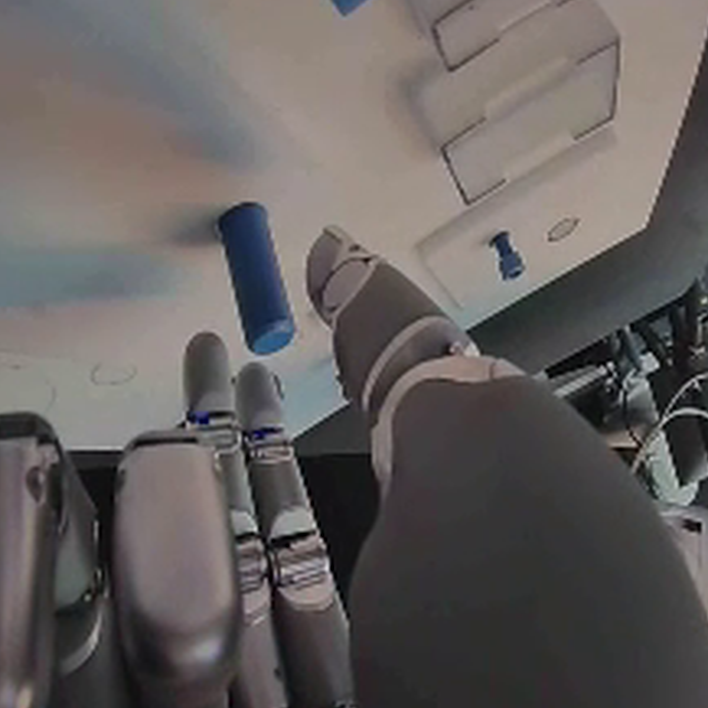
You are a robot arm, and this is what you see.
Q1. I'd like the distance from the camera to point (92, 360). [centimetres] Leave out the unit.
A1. 18.9

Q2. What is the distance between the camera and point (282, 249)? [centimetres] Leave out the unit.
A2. 18.6

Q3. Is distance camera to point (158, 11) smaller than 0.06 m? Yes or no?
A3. no

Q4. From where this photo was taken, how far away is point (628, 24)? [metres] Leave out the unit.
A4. 0.131

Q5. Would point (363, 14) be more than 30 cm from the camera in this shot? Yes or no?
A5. no

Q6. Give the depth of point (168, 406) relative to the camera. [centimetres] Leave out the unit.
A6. 26.1

